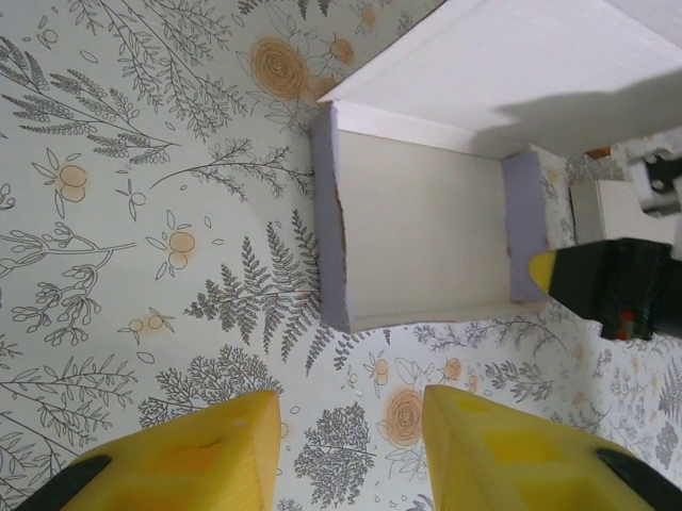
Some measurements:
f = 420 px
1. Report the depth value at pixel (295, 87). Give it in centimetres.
27.1 centimetres
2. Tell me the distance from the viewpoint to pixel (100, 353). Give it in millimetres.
194 millimetres
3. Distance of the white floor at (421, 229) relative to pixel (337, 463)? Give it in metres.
0.175 metres
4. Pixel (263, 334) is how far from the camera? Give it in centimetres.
24.1 centimetres
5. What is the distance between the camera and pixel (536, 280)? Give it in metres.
0.331 metres
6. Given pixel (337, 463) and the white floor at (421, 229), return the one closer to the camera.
Pixel (337, 463)
